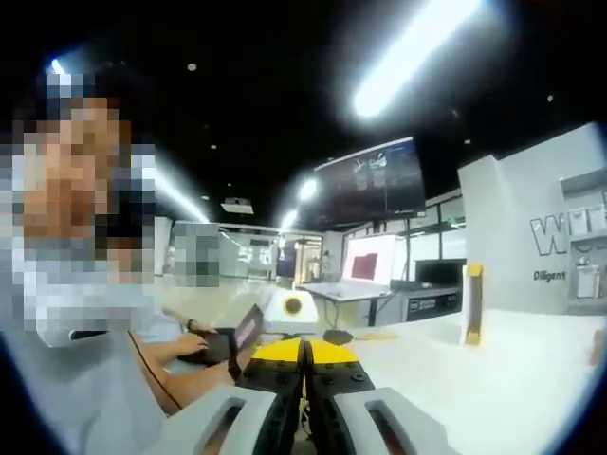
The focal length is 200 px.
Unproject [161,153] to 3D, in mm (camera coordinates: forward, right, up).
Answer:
(2415, -2381, 1527)

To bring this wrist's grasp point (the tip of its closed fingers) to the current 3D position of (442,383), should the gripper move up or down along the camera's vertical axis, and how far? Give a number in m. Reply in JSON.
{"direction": "down", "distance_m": 0.214}

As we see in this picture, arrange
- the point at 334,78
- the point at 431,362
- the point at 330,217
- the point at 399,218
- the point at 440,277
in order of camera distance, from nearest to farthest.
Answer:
the point at 431,362 → the point at 399,218 → the point at 330,217 → the point at 334,78 → the point at 440,277

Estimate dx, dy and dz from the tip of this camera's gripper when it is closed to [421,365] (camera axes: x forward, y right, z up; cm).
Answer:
(21.5, 25.5, -22.1)

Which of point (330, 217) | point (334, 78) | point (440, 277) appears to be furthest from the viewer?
point (440, 277)

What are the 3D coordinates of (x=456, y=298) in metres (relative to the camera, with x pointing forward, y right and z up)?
(2.126, 2.085, -0.731)

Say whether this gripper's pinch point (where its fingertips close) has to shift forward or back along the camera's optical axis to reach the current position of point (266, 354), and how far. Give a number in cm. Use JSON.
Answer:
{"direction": "back", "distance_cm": 4.0}

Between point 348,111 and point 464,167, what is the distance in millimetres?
1986

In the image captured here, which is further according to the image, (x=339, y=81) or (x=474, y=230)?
(x=474, y=230)

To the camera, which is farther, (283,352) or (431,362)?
(431,362)

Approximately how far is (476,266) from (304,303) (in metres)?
0.52

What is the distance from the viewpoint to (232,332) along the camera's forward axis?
0.88 meters

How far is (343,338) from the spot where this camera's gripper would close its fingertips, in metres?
0.46

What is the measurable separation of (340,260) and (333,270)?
0.33m

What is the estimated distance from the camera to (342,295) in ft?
2.26

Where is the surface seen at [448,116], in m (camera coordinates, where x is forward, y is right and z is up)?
(1.551, 1.696, 1.543)

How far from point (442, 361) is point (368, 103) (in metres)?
2.02

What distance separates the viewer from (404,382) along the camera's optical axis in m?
0.29

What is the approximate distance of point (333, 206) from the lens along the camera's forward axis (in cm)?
100.3

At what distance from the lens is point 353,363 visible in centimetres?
7.7

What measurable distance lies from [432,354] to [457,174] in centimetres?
360.2

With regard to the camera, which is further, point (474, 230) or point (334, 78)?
point (474, 230)

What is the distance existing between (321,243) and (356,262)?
164.65 inches

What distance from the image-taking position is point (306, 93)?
167.5 centimetres

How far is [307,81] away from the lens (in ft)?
4.94

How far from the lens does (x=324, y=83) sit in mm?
1531

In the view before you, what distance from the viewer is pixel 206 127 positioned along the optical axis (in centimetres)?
209.7
